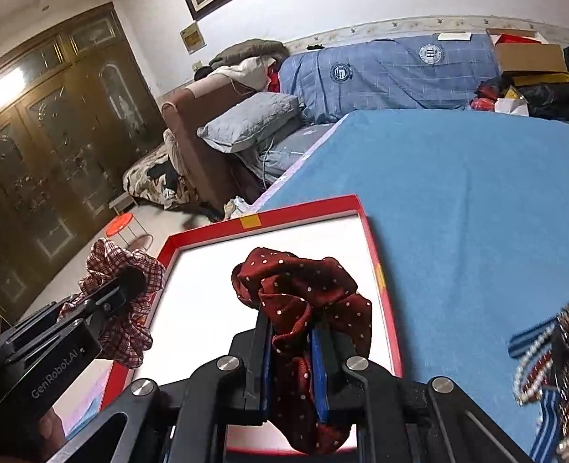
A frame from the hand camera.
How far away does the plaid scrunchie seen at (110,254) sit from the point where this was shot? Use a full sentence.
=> The estimated depth of the plaid scrunchie seen at (110,254) from the camera is 15.8 cm.
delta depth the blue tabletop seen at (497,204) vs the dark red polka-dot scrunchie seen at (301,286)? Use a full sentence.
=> Along the optical axis, the blue tabletop seen at (497,204) is offset behind the dark red polka-dot scrunchie seen at (301,286) by 16.2 cm.
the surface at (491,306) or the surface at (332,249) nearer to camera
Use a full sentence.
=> Comparing how far the surface at (491,306) and the surface at (332,249) are from the camera, the nearer is the surface at (491,306).
